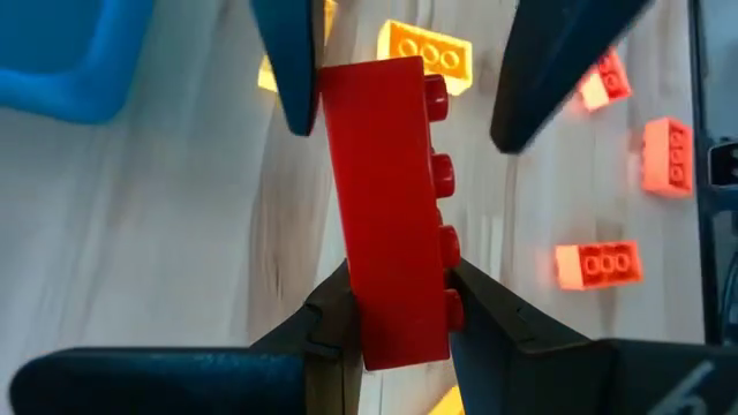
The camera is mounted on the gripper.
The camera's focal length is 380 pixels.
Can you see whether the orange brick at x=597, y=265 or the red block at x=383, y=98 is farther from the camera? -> the orange brick
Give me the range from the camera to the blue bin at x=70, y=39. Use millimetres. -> I'd say 197 millimetres.
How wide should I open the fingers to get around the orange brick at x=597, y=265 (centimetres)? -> 3.1 centimetres
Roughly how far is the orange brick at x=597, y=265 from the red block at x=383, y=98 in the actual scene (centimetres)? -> About 26.4 centimetres, straight-line.
